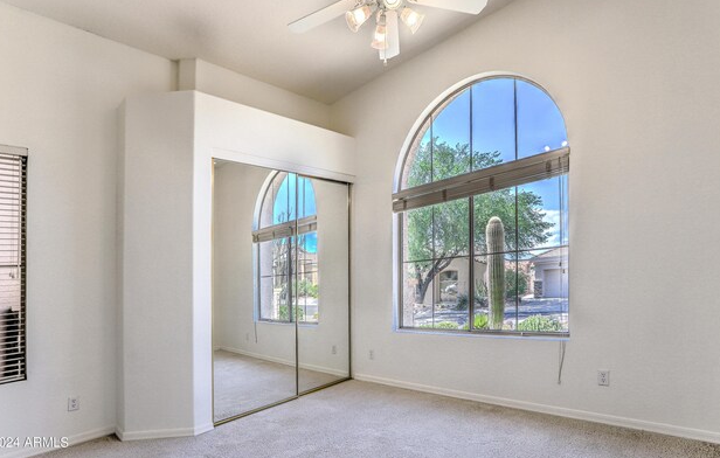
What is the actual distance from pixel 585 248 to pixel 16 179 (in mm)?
4061

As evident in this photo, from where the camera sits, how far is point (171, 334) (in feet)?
11.2

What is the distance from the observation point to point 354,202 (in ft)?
16.4

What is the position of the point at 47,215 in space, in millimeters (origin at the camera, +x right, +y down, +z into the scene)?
(-2191, -94, 3247)

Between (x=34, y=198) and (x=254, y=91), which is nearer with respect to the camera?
(x=34, y=198)

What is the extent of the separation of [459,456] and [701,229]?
2.15m

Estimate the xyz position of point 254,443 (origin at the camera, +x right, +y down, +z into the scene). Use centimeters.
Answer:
(-73, 148, 319)

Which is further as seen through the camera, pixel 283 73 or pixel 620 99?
pixel 283 73

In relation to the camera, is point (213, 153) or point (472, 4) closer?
point (472, 4)

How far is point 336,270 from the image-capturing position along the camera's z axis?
4.77m

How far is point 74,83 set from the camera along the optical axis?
11.2 feet

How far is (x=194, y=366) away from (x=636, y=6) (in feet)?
13.6

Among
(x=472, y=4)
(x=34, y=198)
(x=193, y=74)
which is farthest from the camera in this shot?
(x=193, y=74)

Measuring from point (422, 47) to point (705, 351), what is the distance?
11.0 ft

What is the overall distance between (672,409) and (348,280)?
116 inches

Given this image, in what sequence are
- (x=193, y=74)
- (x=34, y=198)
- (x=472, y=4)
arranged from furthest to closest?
(x=193, y=74), (x=34, y=198), (x=472, y=4)

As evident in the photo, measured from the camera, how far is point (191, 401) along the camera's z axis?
11.1 feet

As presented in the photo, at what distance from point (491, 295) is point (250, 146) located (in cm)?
246

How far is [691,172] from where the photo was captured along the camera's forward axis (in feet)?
10.0

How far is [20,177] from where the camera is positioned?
3.13 meters

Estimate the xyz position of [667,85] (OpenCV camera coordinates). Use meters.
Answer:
(2.12, -0.99, 3.15)

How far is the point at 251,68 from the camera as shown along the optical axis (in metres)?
4.30

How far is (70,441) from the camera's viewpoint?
128 inches
